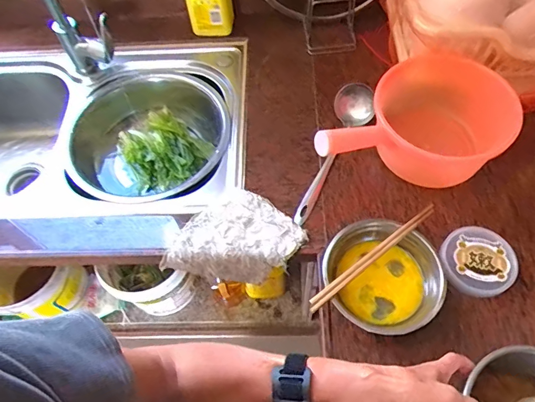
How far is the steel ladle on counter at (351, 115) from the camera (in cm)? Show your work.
Opposite edges: (351, 83), (301, 226)
True span ≈ 25.2 cm
Span in pixels = √((351 − 301)² + (226 − 83)²) = 151 px
Focal length ≈ 420 px
Distance = focal length × true span ÷ span in pixels = 420 × 25.2 ÷ 151 = 70.1 cm
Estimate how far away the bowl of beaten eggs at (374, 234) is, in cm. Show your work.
Opposite edges: (320, 278), (446, 279)
True span ≈ 17.7 cm
Span in pixels = √((446 − 320)² + (279 − 278)²) = 126 px
Distance = focal length × true span ÷ span in pixels = 420 × 17.7 ÷ 126 = 59.0 cm
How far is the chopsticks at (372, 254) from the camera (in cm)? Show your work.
Opposite edges: (309, 308), (433, 204)
True span ≈ 22.6 cm
Span in pixels = √((433 − 309)² + (308 − 204)²) = 162 px
Distance = focal length × true span ÷ span in pixels = 420 × 22.6 ÷ 162 = 58.6 cm
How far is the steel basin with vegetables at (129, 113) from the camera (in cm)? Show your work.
Opposite edges: (68, 137), (230, 137)
True span ≈ 33.8 cm
Span in pixels = 230 − 68 = 162 px
Distance = focal length × true span ÷ span in pixels = 420 × 33.8 ÷ 162 = 87.6 cm
